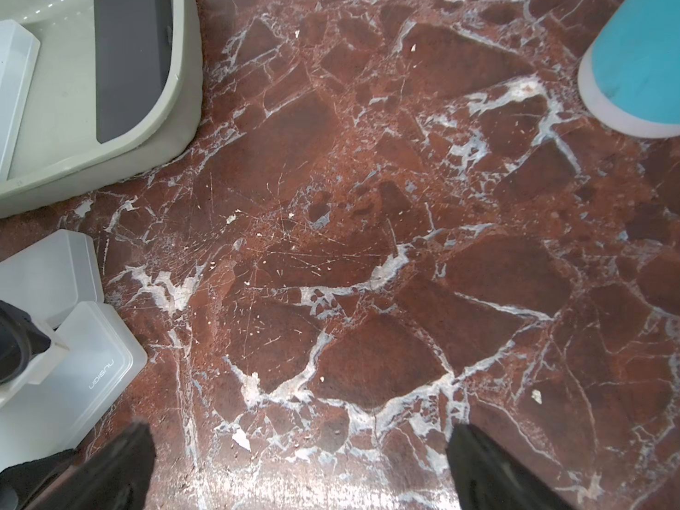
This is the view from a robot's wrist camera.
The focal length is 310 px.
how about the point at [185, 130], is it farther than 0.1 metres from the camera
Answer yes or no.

Yes.

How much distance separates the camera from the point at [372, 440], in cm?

21.4 centimetres.

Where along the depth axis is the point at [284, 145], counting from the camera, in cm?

26.0 centimetres.

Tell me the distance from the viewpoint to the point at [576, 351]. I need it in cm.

21.3 centimetres.

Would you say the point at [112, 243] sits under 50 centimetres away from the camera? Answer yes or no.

Yes.

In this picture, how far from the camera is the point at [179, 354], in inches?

9.3 inches.

